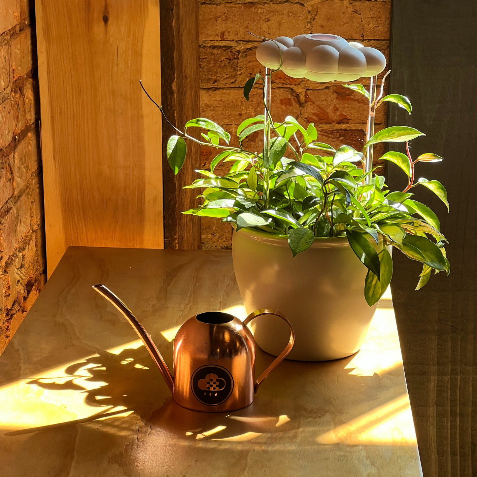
(1) What's the actual width across the green potted plant at column 314, row 223 (millimetres)? Digits only.
Solution: 342
(2) Sanity check: how long is the cloud-shaped diffuser at column 321, row 57 really (millimetres)? Digits only.
Solution: 169
(3) Can you estimate how long the copper watering can at column 209, row 357 is (millimetres)? Digits only.
Solution: 239
(4) To pick up the clear acrylic rod at column 267, row 132, how wide is it across (millimetres)? Digits only.
Solution: 8
